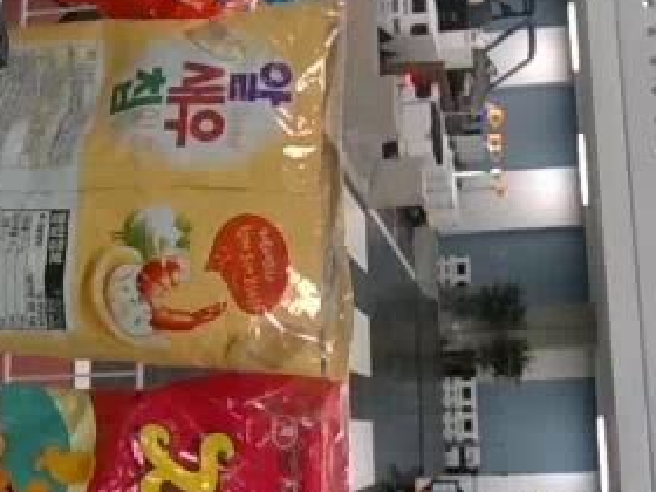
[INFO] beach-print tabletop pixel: not in this picture
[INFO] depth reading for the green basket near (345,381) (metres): no green basket in view
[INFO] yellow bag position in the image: (111,190)
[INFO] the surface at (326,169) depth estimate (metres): 0.435
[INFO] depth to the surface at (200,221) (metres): 0.422
